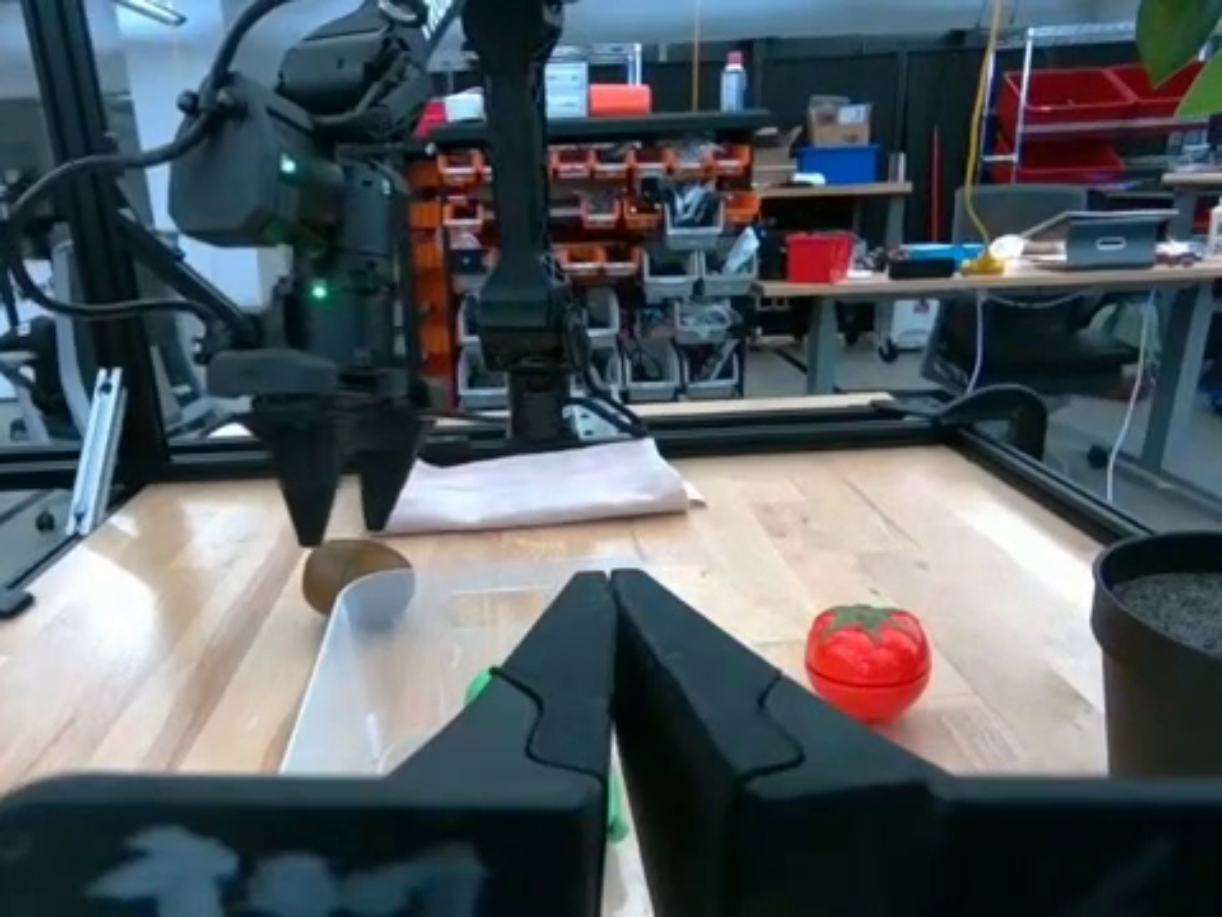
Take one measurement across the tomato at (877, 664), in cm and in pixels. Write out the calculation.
Physical span: about 5.1 cm
Endpoints: (805, 664), (927, 664)
Span in the image = 927 - 805 = 122 px
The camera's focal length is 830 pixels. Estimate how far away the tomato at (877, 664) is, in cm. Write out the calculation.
Depth = focal length * physical span / span in the image = 830 * 5.1 / 122 = 34.7 cm
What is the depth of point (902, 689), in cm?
35.7
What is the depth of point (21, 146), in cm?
370.5
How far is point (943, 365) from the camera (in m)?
2.589
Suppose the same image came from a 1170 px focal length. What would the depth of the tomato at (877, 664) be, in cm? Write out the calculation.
Depth = focal length * physical span / span in the image = 1170 * 5.1 / 122 = 48.9 cm
